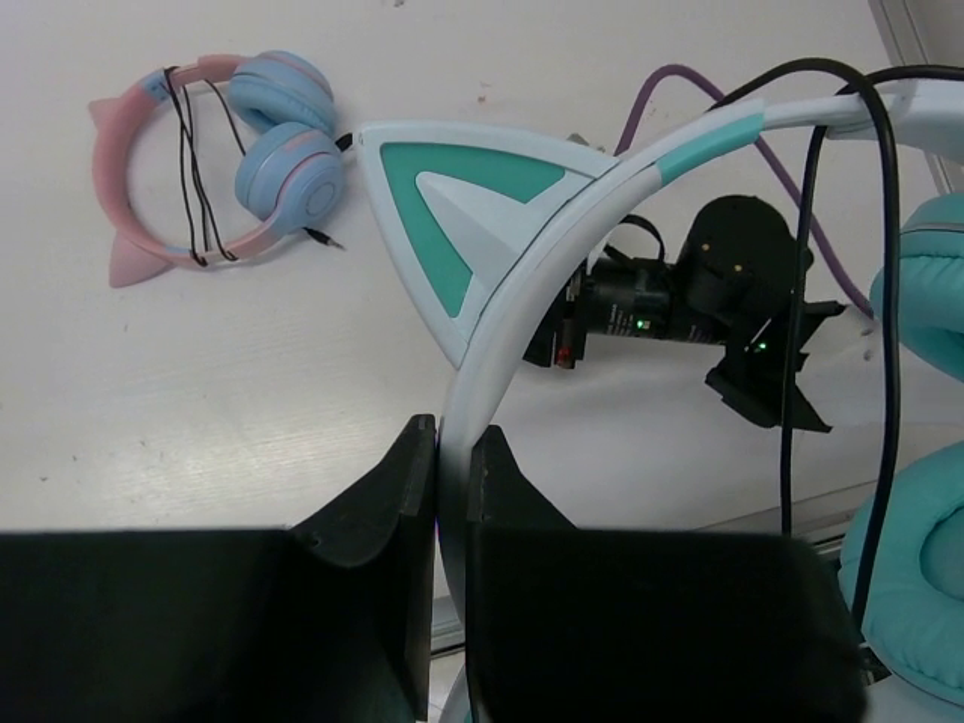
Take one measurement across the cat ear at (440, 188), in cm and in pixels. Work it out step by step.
True size ~ 3.9 cm
Opposite edges: (361, 127), (523, 252)
Size in pixels = sqrt((523 - 361)**2 + (252 - 127)**2) = 205 px
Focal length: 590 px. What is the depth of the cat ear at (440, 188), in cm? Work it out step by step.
Depth = focal length * true size / size in pixels = 590 * 3.9 / 205 = 11.2 cm
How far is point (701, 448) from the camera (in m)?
0.532
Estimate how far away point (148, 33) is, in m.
0.532
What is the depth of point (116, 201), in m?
0.479
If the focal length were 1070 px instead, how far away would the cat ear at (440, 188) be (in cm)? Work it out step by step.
Depth = focal length * true size / size in pixels = 1070 * 3.9 / 205 = 20.4 cm
